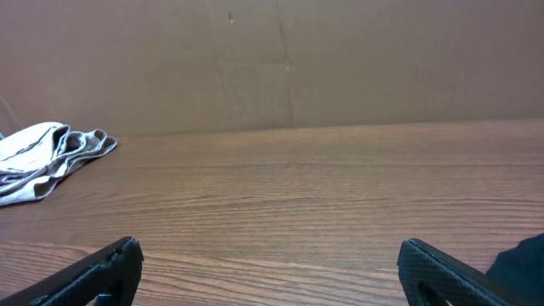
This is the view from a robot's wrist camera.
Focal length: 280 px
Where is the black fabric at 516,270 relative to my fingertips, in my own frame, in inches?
Right: 9.0 inches, down: 5.3 inches, forward: 4.6 inches.
